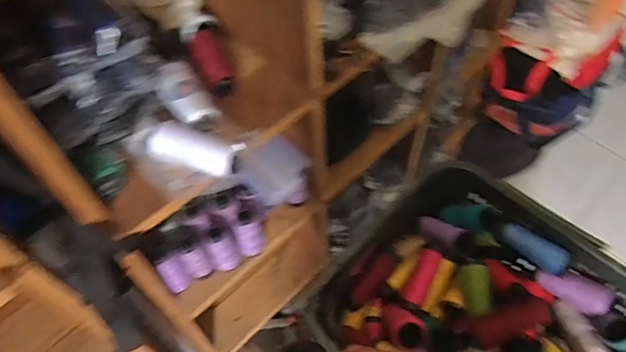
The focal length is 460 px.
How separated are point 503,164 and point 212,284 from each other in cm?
137.5

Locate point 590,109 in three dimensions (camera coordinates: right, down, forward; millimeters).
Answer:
(772, -186, 1271)

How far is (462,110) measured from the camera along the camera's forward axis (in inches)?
55.62

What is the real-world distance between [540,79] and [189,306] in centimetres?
100.0

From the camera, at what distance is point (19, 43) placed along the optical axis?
1.553 ft

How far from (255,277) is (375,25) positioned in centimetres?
65.9

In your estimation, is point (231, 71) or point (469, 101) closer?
point (231, 71)

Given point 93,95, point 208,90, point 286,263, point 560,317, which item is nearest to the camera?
point 93,95

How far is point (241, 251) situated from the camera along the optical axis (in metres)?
0.81

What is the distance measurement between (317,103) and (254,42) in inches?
5.10

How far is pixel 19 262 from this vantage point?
0.50 meters

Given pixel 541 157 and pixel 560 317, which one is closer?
pixel 560 317

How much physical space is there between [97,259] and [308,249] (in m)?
0.61

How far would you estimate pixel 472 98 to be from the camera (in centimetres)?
135.8

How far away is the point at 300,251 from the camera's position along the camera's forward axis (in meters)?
1.12

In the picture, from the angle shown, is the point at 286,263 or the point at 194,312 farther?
the point at 286,263

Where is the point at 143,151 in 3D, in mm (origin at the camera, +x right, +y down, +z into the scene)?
(-211, -31, 570)

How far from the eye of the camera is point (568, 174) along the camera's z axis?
1666 mm

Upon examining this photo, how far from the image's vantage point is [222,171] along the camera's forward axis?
0.57 m

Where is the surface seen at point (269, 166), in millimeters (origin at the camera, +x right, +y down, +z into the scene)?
(-72, -17, 764)

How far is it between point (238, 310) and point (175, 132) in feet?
2.03

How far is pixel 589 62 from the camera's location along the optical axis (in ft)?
3.91

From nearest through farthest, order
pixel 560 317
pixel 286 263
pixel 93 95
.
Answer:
pixel 93 95 < pixel 560 317 < pixel 286 263
